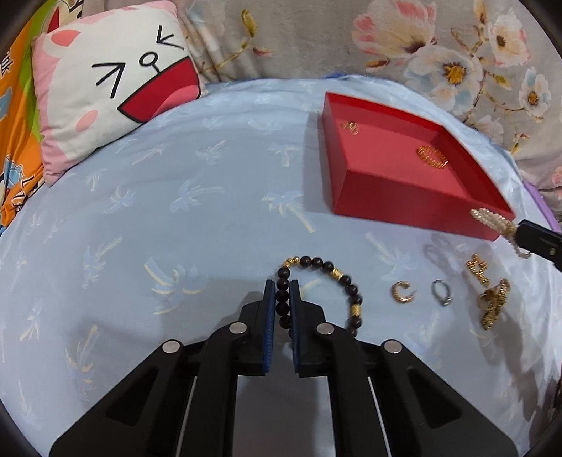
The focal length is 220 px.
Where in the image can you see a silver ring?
[442, 293]

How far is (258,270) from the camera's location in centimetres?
14.7

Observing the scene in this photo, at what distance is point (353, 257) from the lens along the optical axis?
0.521ft

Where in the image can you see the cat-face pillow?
(114, 79)

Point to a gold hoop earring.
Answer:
[403, 293]

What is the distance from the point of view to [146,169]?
0.712ft

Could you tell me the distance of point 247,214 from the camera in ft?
0.587

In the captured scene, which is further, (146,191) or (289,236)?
(146,191)

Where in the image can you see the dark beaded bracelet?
(328,266)

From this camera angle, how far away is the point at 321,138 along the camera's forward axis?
0.282m

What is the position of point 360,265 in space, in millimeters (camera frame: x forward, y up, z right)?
(154, -28, 59)

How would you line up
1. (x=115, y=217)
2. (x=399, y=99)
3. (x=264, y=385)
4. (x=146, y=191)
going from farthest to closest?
1. (x=399, y=99)
2. (x=146, y=191)
3. (x=115, y=217)
4. (x=264, y=385)

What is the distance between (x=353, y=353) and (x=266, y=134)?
28.0cm

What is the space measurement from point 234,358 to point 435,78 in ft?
1.969

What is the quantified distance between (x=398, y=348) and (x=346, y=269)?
9.1cm

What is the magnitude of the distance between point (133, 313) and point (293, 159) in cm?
21.8

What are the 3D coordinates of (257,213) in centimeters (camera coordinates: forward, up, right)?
(18.1, 1.2, -2.0)

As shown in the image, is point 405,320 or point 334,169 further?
point 334,169

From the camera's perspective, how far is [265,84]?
38.7cm

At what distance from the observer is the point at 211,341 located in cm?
7.0

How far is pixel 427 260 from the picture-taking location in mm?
160
